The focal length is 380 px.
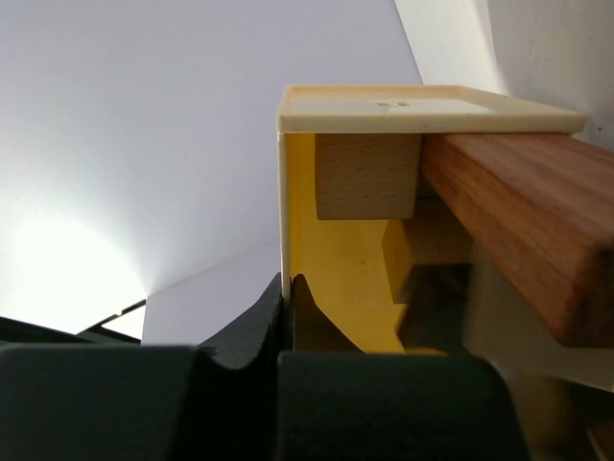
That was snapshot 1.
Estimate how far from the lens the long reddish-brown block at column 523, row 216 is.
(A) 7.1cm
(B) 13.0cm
(A) 7.1cm
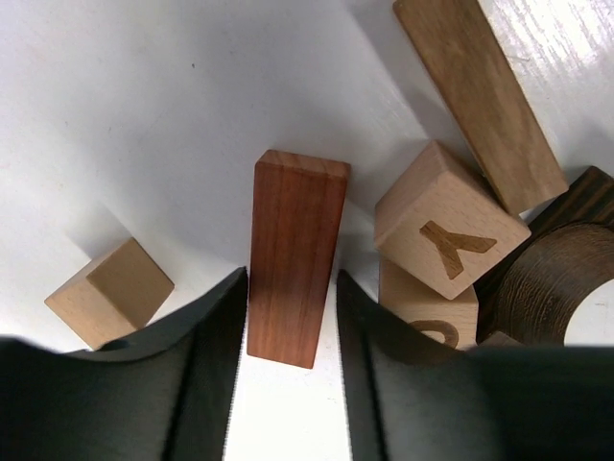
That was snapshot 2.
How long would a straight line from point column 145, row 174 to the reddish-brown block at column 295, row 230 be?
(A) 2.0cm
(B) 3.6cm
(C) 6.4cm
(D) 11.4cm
(C) 6.4cm
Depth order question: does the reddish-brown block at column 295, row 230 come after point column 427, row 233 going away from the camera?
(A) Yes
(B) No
(A) Yes
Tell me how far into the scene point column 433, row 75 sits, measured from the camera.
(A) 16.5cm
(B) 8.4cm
(B) 8.4cm
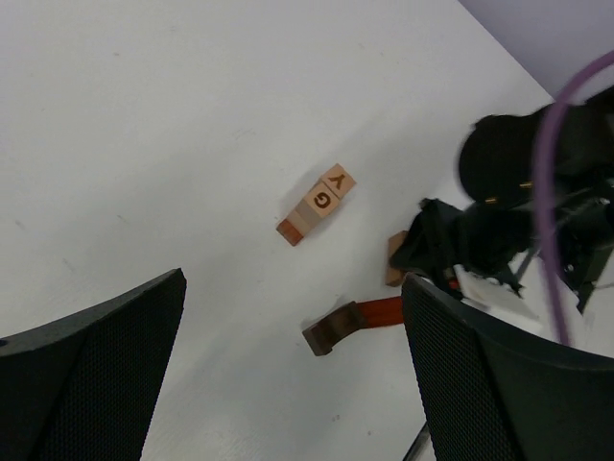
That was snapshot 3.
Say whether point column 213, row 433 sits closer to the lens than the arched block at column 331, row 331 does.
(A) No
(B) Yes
(B) Yes
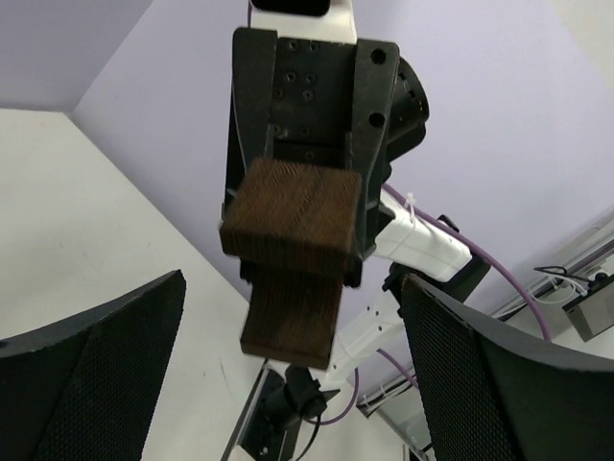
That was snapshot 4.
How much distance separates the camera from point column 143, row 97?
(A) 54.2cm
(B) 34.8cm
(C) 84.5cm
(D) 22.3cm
(C) 84.5cm
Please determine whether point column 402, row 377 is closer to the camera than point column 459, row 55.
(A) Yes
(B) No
(B) No
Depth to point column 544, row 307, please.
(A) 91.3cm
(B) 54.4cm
(A) 91.3cm
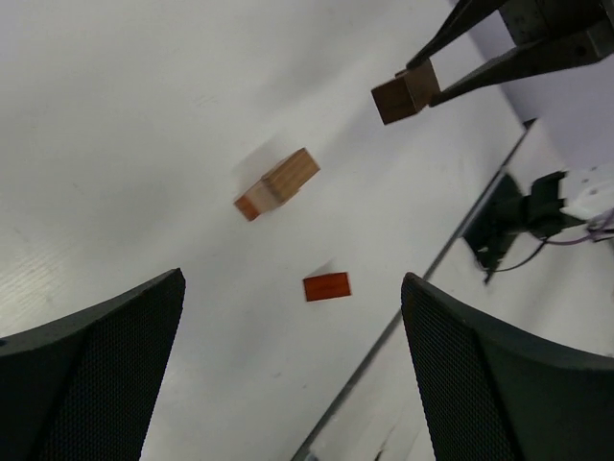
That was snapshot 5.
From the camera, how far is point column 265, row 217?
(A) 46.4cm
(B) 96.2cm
(A) 46.4cm
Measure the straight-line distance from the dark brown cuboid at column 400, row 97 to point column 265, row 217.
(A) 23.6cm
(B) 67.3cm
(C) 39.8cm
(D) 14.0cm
(A) 23.6cm
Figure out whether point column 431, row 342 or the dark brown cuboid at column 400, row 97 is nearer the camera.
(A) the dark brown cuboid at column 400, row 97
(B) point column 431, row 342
(B) point column 431, row 342
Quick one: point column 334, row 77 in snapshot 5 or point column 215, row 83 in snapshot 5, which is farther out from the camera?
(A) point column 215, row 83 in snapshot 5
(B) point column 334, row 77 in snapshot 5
(B) point column 334, row 77 in snapshot 5
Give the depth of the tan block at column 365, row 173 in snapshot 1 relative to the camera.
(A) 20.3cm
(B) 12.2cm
(B) 12.2cm
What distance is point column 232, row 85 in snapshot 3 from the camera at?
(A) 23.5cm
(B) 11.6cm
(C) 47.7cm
(C) 47.7cm
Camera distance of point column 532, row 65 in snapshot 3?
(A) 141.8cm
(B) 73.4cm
(B) 73.4cm
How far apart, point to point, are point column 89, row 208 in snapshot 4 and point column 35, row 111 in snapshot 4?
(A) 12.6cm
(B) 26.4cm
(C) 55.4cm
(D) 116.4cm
(B) 26.4cm
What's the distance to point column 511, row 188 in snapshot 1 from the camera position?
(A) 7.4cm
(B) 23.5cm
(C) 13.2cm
(A) 7.4cm
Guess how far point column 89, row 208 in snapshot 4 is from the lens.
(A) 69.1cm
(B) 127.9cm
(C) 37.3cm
(A) 69.1cm
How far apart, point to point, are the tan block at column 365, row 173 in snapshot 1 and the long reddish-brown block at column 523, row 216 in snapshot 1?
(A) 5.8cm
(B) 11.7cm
(A) 5.8cm
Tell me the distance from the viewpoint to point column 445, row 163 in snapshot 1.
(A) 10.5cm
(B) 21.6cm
(A) 10.5cm
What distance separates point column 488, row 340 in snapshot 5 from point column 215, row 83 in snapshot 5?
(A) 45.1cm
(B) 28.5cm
(A) 45.1cm
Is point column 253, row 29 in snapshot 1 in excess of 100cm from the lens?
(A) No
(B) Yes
(A) No
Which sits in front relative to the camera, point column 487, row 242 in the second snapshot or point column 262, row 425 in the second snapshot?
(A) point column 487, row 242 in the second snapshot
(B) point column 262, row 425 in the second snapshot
(A) point column 487, row 242 in the second snapshot
